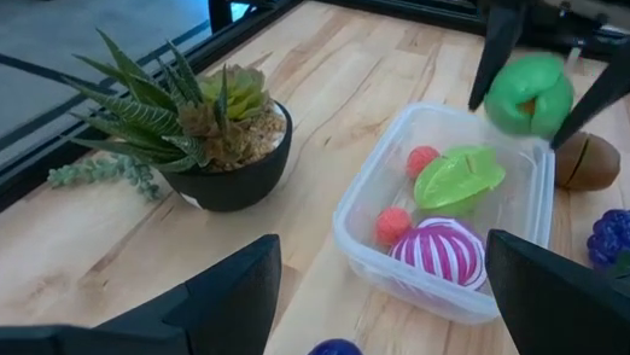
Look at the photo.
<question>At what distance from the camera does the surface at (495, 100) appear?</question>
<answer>Approx. 7.8 in.</answer>
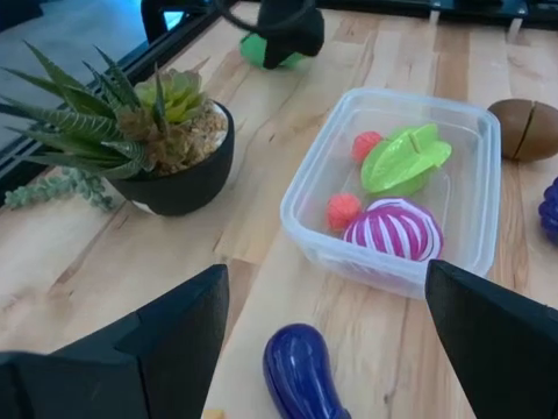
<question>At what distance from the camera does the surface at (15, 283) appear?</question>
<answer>Approx. 10.4 in.</answer>
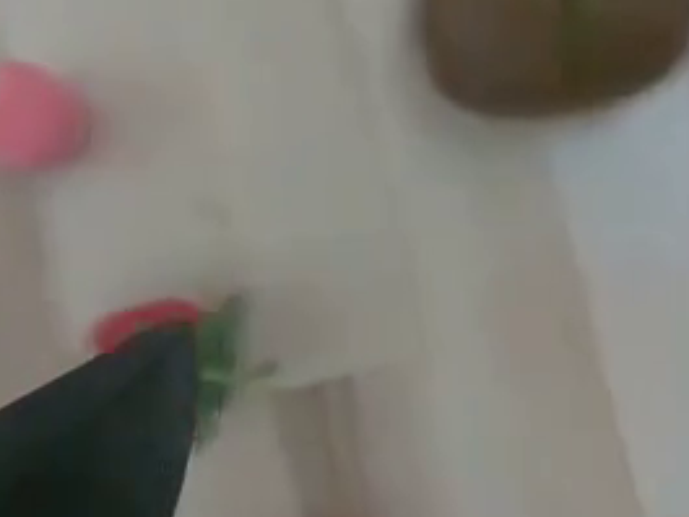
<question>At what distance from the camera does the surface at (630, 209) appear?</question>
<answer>Approx. 8.6 in.</answer>
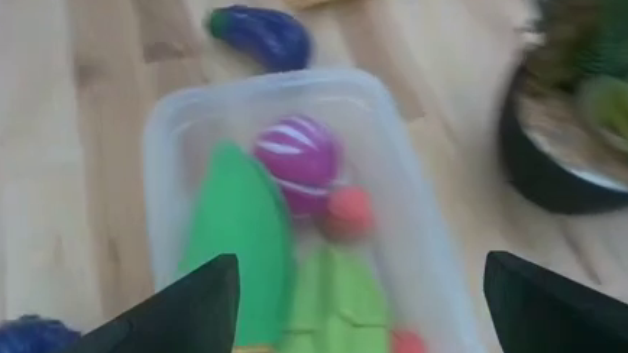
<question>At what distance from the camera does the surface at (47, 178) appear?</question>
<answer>Approx. 10.4 in.</answer>
